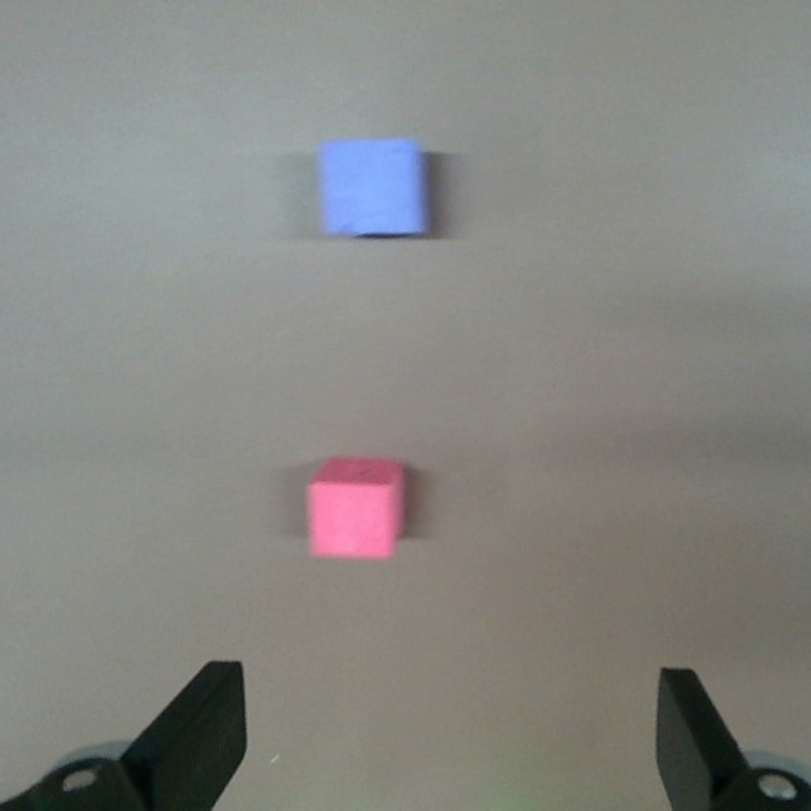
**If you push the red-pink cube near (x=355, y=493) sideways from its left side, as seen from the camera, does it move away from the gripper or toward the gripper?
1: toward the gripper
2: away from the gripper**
1

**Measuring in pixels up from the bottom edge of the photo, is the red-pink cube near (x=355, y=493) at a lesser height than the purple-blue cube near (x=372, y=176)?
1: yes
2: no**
1

